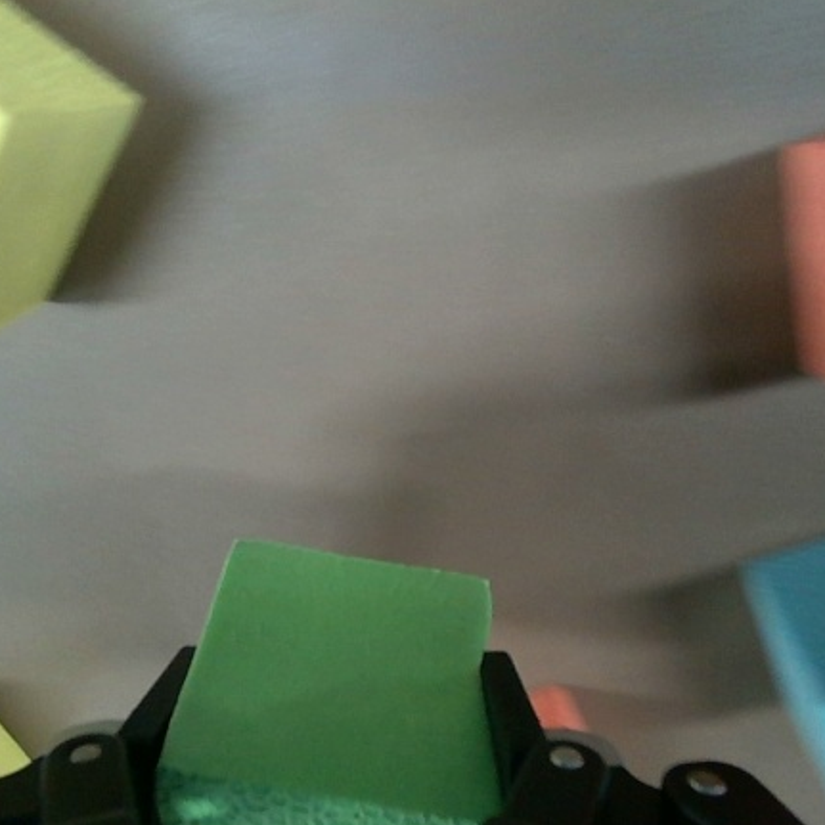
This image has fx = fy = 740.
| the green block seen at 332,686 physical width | 5.2 centimetres |
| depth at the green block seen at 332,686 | 13.3 centimetres |
